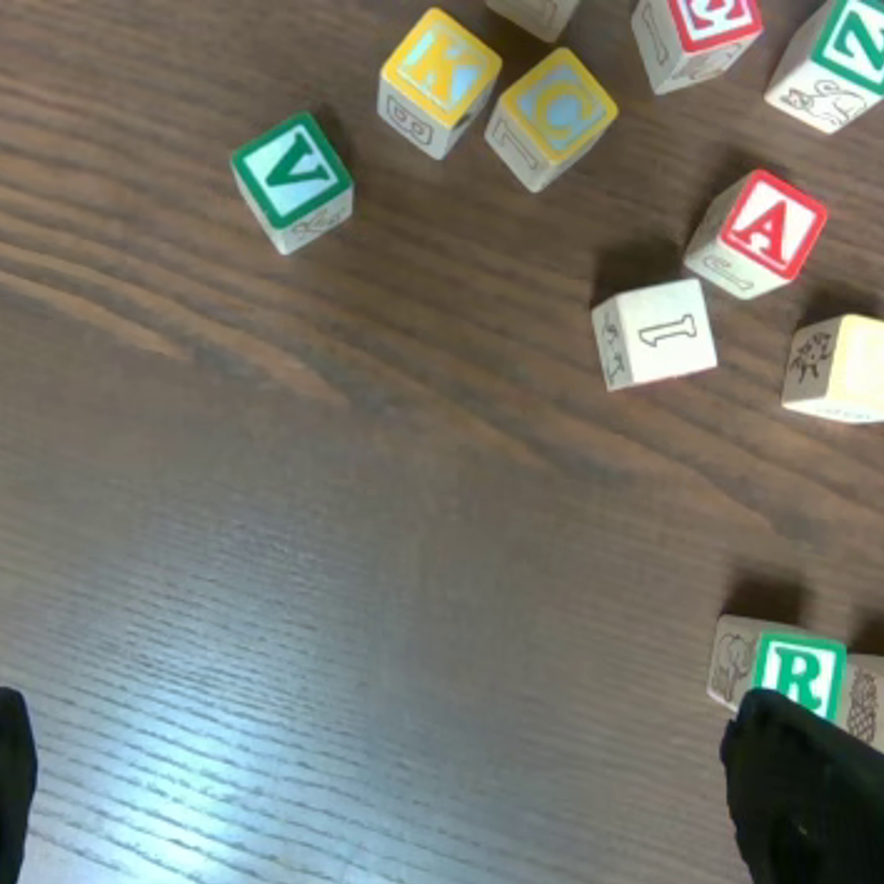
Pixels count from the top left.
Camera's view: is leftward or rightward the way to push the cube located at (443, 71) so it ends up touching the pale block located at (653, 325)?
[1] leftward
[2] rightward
[2]
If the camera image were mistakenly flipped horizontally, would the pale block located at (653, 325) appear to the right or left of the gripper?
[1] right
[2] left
[2]
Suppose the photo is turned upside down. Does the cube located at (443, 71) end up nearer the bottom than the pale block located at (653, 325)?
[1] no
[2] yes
[2]
